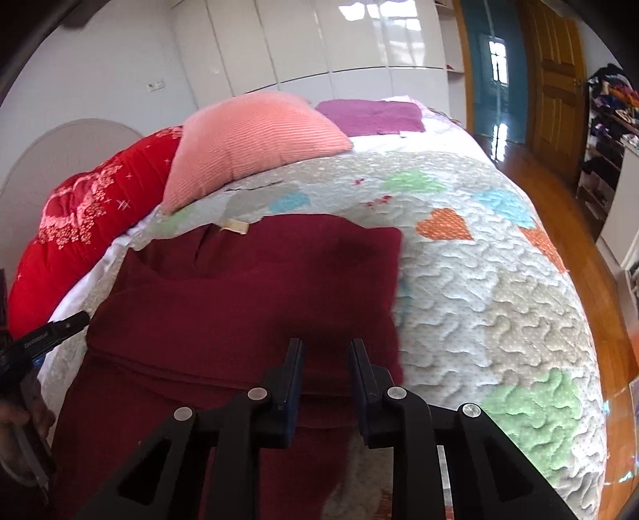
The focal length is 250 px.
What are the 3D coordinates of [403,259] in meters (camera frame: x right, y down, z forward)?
(0.077, -0.023, 0.220)

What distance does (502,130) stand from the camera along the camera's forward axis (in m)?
1.83

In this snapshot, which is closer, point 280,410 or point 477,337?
point 280,410

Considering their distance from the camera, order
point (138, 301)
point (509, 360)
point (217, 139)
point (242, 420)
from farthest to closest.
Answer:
point (217, 139) > point (138, 301) > point (509, 360) > point (242, 420)

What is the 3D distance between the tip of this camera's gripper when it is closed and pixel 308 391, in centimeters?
3.0

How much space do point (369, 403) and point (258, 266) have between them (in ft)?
0.64

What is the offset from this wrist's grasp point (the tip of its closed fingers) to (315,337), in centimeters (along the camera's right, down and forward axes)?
(-0.5, -0.2, 3.0)

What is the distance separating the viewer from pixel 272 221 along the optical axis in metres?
0.30

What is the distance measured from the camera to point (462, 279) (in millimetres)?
189

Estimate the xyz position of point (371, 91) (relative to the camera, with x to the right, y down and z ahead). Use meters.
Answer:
(0.371, -1.404, 1.374)

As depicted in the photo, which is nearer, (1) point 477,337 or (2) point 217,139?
(1) point 477,337

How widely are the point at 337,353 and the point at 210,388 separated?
3.78 inches

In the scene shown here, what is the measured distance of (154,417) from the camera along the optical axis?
0.481ft

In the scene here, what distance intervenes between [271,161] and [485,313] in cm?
45.2

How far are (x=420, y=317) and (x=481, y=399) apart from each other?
7.9 centimetres

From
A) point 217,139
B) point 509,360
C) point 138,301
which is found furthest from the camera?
point 217,139

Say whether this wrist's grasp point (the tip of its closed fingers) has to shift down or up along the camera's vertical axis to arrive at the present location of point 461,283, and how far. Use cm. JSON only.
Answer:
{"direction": "up", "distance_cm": 3.7}

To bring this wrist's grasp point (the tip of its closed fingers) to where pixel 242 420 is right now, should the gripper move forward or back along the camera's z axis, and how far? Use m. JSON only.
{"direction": "back", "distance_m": 0.066}

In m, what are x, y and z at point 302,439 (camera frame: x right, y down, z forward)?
(-0.011, 0.094, 0.129)

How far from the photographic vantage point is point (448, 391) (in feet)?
0.44

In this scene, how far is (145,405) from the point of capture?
15.6 centimetres

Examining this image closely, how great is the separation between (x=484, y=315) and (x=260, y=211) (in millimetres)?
312

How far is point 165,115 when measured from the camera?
135.4 cm

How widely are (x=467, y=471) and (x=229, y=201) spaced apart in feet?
1.48

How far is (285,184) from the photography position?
394mm

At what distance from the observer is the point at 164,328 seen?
0.655 feet
